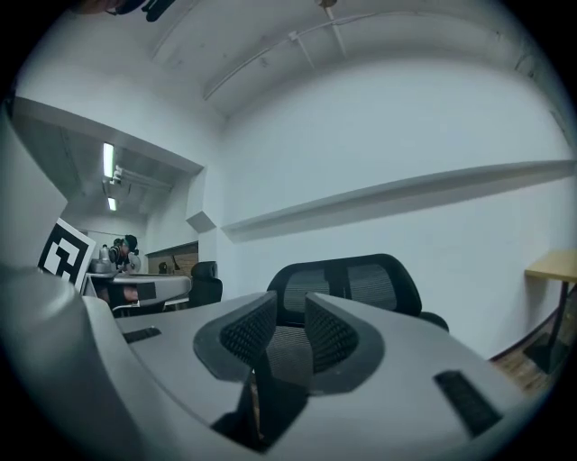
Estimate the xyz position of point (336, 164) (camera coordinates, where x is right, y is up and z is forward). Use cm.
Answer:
(26.7, 37.0, 71.2)

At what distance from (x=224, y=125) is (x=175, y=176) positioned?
2.091 metres

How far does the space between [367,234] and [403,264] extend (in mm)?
262

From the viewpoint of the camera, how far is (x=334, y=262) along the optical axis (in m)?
0.340

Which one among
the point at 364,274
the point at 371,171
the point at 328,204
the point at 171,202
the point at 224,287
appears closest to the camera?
the point at 364,274

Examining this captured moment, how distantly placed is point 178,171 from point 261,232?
2.959 metres

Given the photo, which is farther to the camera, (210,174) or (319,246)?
(210,174)

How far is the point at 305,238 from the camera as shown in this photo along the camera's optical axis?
89.7cm

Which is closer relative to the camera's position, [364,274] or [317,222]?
[364,274]

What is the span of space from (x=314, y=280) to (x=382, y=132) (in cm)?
87.5

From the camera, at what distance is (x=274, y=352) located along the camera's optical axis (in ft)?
0.990

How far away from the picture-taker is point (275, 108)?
104.1cm

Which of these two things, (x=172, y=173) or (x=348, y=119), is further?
(x=172, y=173)

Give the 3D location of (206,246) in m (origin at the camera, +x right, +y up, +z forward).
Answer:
(-0.804, -0.169, 1.191)

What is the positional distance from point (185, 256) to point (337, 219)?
2321mm

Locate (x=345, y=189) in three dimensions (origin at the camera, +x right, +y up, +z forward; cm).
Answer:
(29.5, 20.9, 67.5)

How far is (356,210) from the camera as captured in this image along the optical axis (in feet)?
2.502

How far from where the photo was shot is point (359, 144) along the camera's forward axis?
0.659 metres

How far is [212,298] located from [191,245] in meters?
1.171

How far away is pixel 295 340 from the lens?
0.297m

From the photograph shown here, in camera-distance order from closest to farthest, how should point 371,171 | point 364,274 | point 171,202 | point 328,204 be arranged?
1. point 364,274
2. point 371,171
3. point 328,204
4. point 171,202

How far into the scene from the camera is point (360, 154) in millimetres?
652

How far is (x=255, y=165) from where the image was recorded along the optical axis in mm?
1021
